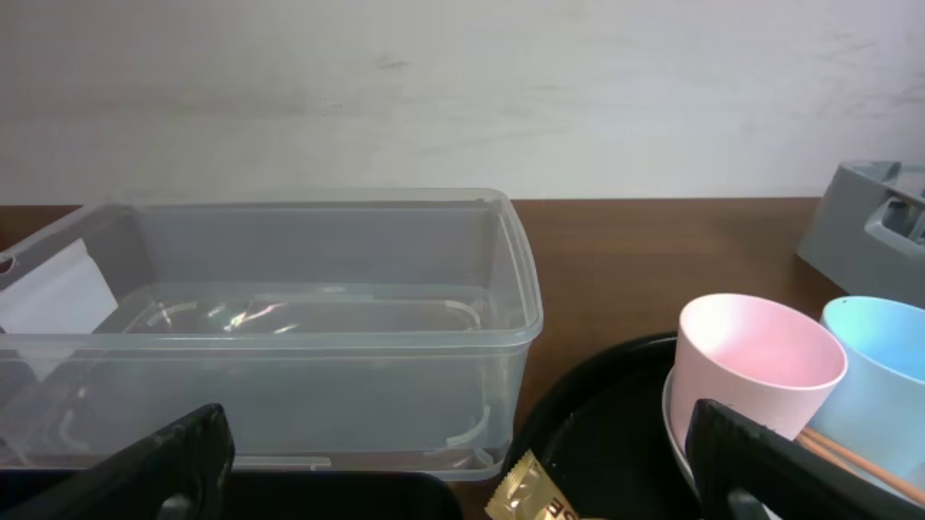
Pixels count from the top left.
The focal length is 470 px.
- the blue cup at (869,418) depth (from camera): 245 mm
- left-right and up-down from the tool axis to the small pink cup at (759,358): right 176 mm, down 101 mm
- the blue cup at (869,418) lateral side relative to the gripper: right
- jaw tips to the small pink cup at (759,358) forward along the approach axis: 152 mm
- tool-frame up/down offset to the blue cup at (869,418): down 110 mm
